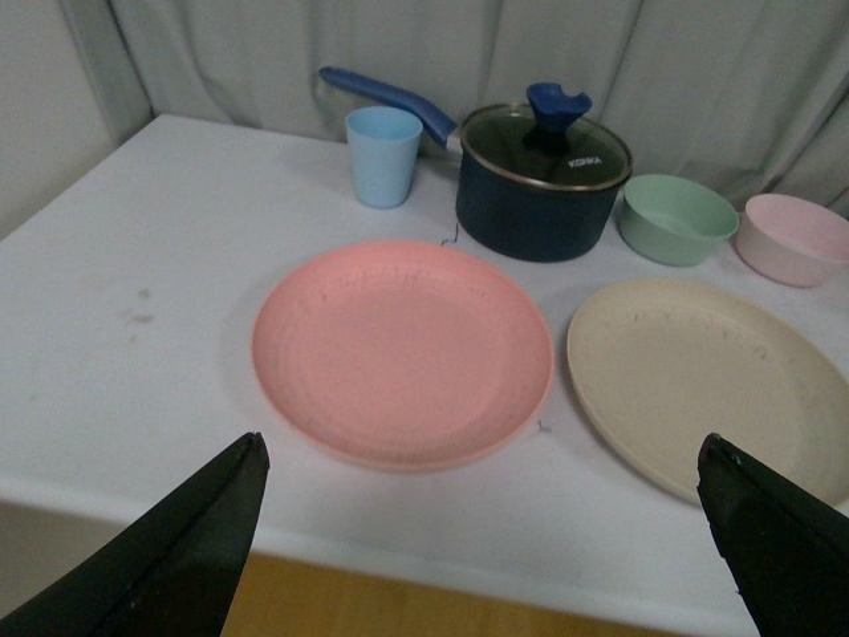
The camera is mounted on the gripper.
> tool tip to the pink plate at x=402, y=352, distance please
12.4 in.
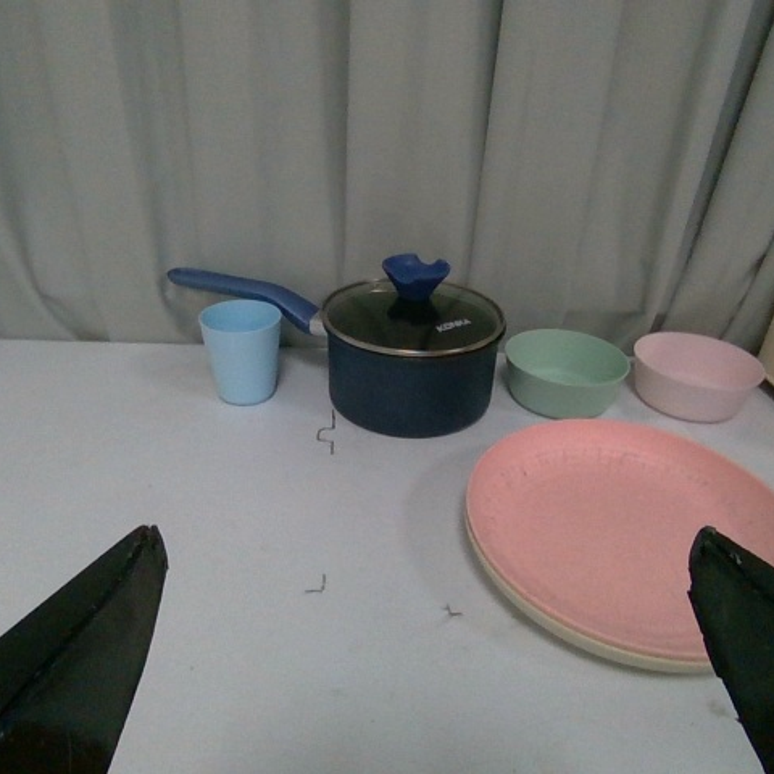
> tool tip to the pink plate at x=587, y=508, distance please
16.8 in.
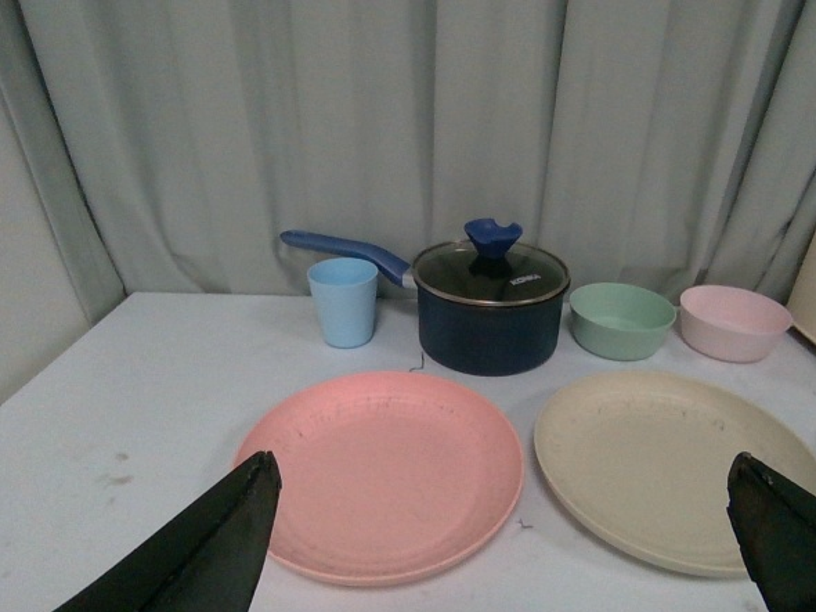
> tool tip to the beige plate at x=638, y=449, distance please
16.4 in.
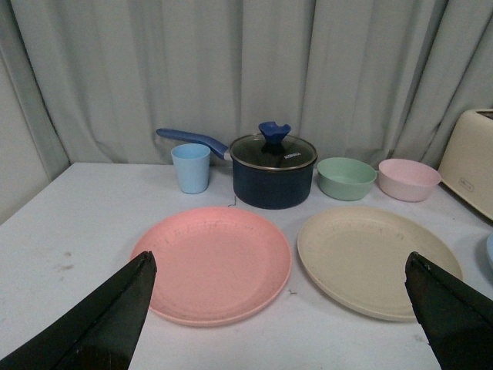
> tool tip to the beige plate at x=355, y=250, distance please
16.4 in.
